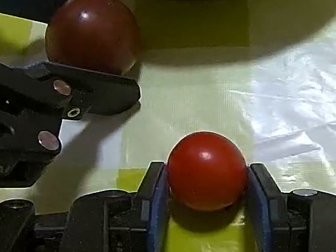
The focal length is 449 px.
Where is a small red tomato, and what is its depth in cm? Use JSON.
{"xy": [206, 170], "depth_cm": 13.8}
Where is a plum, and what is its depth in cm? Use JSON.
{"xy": [92, 33], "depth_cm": 17.1}
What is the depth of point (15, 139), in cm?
11.5
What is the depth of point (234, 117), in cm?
18.7
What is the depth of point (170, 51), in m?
0.205
